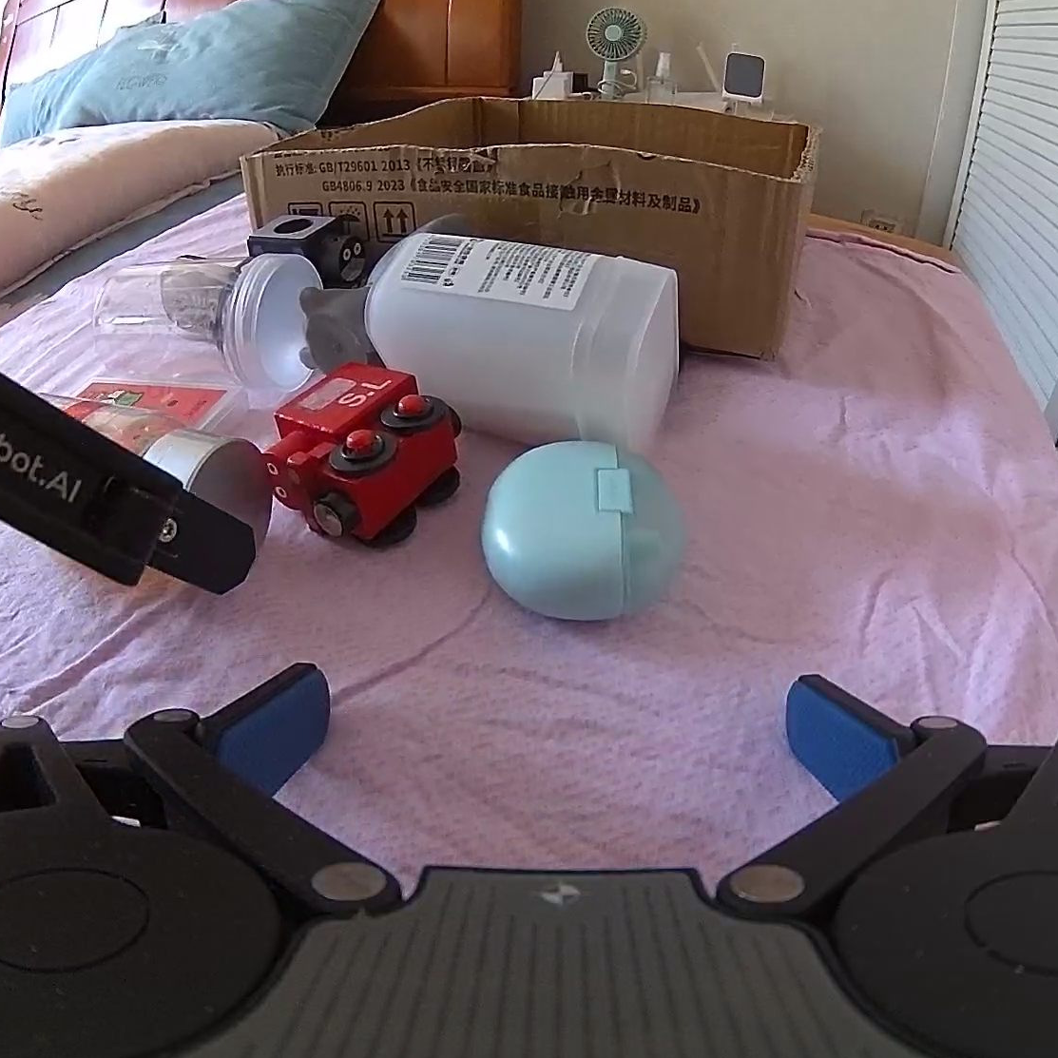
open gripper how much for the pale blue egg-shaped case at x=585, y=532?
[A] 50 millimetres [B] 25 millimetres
[A] 50 millimetres
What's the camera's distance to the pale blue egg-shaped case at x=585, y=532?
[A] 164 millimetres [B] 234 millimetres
[A] 164 millimetres
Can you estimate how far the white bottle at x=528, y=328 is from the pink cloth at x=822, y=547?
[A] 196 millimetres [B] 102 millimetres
[B] 102 millimetres
